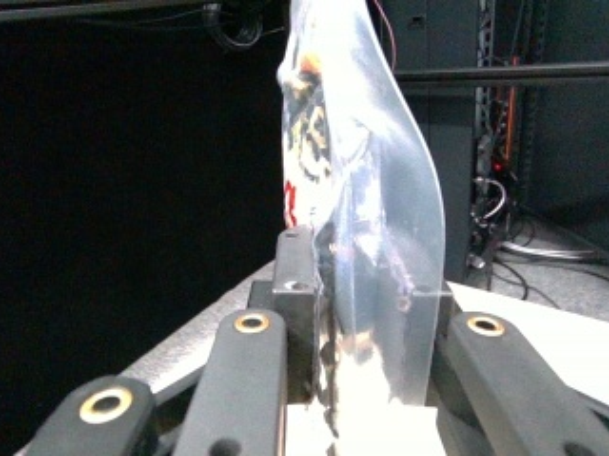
**What's the camera's distance to pixel 99,109 (m)?**
0.81 metres.

**I want to know how far pixel 155,116 is from the camera. Report lengths in m.**
0.92 metres.

**Can you tell how far pixel 596,261 is from the camera (m)?**
1.46 metres.

**Pixel 187,162 vs pixel 552,234, which is nearer the lens?**
Pixel 187,162.

**So which is further, pixel 512,219 or pixel 592,238?**
Pixel 512,219.

